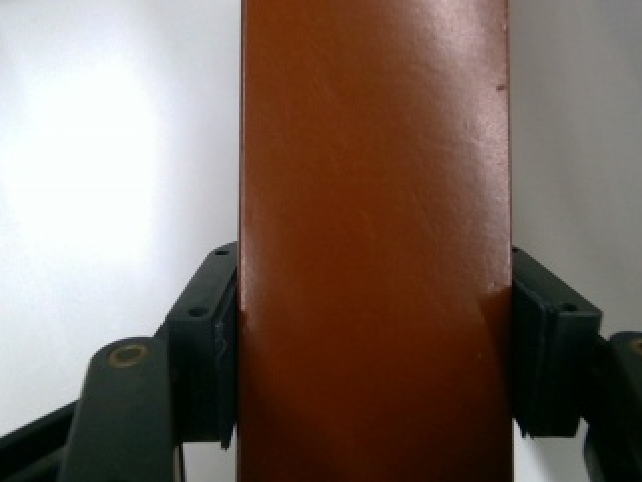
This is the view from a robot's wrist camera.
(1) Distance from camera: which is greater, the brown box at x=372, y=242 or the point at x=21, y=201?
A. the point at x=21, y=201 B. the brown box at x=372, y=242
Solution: A. the point at x=21, y=201
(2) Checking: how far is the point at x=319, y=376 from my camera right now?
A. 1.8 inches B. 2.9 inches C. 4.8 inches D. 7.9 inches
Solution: B. 2.9 inches
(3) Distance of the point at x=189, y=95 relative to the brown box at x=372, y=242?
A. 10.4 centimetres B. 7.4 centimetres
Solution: A. 10.4 centimetres
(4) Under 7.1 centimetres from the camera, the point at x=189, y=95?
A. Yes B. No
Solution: B. No
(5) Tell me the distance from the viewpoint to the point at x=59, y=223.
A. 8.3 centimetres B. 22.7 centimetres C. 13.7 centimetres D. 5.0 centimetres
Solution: C. 13.7 centimetres
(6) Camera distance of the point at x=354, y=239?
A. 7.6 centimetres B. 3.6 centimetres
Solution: A. 7.6 centimetres
